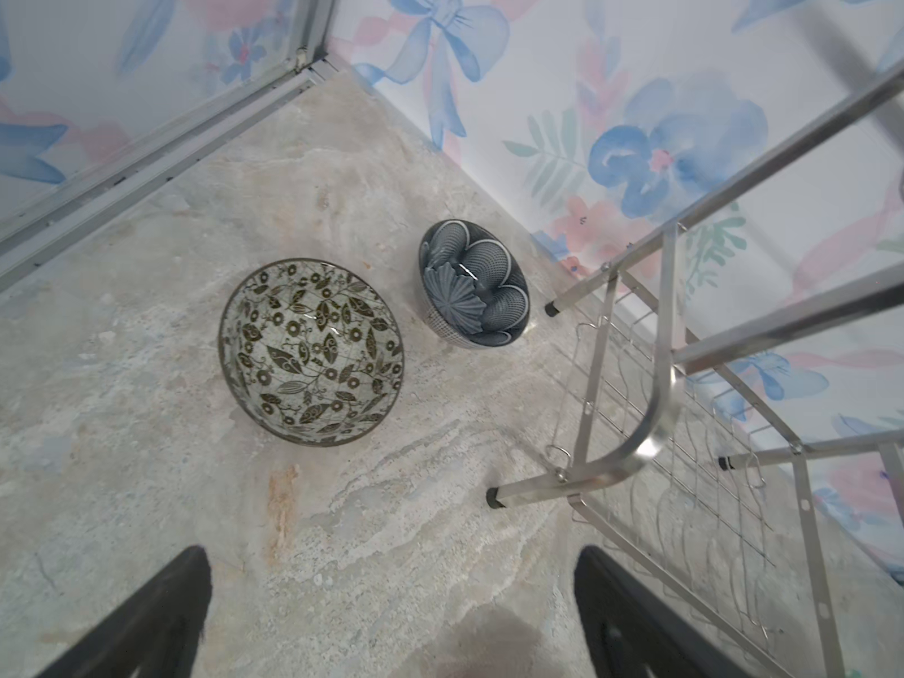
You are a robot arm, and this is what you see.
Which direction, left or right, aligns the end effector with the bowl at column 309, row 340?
left
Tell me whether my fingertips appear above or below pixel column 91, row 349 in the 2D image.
below
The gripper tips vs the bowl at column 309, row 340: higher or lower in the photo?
lower
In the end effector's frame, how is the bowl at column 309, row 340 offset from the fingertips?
6.3 cm to the left; 3.7 cm down; 19.9 cm forward
